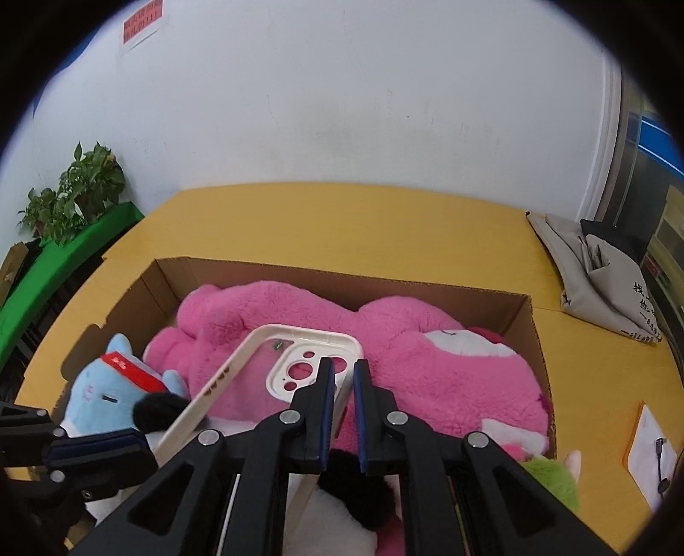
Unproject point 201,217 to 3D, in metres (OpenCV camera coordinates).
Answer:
(-0.356, -0.196, 0.566)

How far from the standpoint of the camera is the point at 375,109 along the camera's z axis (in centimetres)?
51.1

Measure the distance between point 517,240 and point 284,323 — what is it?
514mm

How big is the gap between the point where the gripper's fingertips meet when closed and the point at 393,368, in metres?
0.042

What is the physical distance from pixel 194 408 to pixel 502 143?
2.448ft

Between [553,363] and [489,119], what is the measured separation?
21.96 inches

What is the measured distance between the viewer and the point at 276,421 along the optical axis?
72mm

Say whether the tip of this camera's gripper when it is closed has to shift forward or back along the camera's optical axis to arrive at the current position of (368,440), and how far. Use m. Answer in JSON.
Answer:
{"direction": "back", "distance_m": 0.060}

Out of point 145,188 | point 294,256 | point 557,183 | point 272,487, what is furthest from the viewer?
point 145,188

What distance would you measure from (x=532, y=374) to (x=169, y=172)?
1066mm

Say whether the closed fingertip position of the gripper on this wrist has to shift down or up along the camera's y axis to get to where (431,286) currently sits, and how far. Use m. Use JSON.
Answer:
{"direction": "up", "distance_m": 0.045}

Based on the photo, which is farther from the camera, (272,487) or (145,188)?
(145,188)

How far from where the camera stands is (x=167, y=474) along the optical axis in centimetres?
4.4

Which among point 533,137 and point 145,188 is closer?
point 533,137

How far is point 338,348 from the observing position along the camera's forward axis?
15.7 cm

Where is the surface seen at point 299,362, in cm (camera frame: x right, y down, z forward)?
(-2.7, 4.0, 15.1)

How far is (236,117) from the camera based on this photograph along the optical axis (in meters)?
0.563

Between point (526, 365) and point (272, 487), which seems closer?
point (272, 487)

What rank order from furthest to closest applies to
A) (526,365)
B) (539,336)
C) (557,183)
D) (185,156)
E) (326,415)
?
(185,156) → (557,183) → (539,336) → (526,365) → (326,415)

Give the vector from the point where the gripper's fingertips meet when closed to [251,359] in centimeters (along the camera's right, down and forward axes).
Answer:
(-5.9, 0.3, 2.3)

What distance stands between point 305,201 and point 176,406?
0.545 meters

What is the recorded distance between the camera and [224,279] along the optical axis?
28.8cm

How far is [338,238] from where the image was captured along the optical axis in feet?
1.511

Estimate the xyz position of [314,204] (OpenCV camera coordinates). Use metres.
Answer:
(-0.068, -0.207, 0.568)

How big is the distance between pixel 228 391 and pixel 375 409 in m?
0.093

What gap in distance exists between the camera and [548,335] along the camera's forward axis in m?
0.285

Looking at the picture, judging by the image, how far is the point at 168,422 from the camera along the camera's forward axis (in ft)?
0.350
